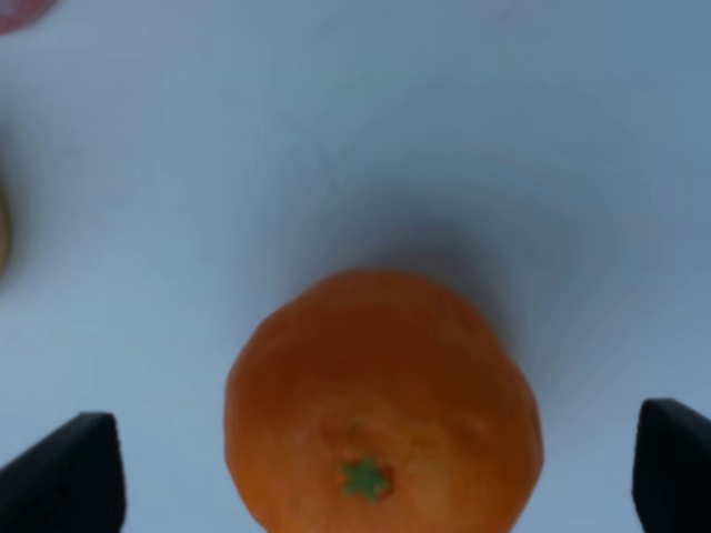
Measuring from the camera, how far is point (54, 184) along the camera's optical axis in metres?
0.18

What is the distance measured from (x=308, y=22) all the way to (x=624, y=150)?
0.08 meters

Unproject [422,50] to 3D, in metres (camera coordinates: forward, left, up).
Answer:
(0.158, -0.016, 0.052)

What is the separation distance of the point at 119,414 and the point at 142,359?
1.9 centimetres

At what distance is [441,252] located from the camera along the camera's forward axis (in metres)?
0.17

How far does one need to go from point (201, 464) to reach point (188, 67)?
0.354 ft

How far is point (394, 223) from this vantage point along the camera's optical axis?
0.17 metres

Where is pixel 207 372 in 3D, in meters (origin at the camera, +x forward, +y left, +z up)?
(0.184, 0.040, -0.028)

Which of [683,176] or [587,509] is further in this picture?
[587,509]

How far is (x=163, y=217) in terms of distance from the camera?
0.17m

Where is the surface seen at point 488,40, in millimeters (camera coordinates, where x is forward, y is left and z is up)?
(156, -31, 54)

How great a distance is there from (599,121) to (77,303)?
0.466 ft

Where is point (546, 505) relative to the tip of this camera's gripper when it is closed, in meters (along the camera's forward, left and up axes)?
(0.061, -0.047, -0.032)

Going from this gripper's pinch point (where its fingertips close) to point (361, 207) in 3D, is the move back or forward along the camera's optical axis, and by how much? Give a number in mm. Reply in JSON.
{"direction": "forward", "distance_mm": 48}

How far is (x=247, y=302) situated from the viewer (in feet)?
0.58

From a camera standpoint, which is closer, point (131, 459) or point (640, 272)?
point (640, 272)

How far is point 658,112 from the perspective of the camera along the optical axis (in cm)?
15.5

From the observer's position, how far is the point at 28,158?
0.17 metres

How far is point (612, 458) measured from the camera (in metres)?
0.17

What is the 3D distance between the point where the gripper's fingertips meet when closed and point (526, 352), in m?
0.07

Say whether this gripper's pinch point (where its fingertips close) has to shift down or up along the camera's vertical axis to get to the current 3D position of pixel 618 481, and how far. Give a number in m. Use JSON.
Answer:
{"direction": "down", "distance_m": 0.024}

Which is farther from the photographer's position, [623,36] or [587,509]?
[587,509]

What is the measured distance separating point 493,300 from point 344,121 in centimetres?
5.8

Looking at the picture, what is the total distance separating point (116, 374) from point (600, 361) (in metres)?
0.13

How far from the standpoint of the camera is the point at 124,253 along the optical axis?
0.18 metres
